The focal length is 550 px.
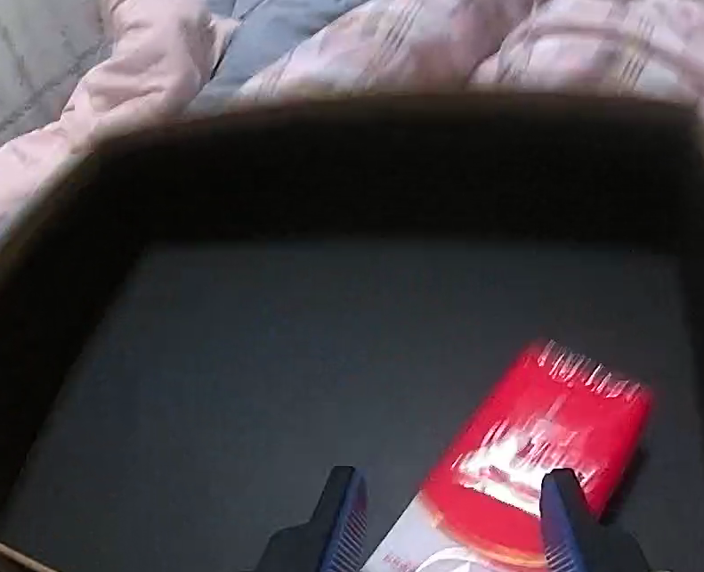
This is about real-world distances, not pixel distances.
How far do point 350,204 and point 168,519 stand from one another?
0.16m

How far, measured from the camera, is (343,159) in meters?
0.24

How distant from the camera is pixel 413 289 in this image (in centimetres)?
22.9

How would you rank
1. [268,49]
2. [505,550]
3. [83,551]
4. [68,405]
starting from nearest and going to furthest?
1. [505,550]
2. [83,551]
3. [68,405]
4. [268,49]

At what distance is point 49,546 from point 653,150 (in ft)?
0.98

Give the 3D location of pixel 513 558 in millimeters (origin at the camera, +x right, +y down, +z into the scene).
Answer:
(36, 63, 111)

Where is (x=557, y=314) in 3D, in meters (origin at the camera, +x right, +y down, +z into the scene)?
(0.079, 0.010, 0.201)

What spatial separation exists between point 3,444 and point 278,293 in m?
0.15

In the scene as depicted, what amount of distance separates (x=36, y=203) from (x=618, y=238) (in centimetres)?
27.9

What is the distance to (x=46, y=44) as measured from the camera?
4.942 ft

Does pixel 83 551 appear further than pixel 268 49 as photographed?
No

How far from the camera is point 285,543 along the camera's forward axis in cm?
8.5

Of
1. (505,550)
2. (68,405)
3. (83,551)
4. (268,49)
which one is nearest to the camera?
(505,550)

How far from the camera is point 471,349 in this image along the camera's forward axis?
200 mm

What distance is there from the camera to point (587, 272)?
0.21 metres

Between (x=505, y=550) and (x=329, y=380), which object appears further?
(x=329, y=380)

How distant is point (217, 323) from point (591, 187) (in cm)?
17.4

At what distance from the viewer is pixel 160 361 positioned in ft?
0.79

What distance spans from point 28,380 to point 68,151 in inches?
9.13

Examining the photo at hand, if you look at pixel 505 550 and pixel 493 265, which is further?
pixel 493 265

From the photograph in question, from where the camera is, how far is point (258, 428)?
0.656 feet

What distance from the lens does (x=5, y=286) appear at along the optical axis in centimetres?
22.3

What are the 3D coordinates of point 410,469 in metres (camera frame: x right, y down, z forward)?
(0.018, 0.060, 0.172)
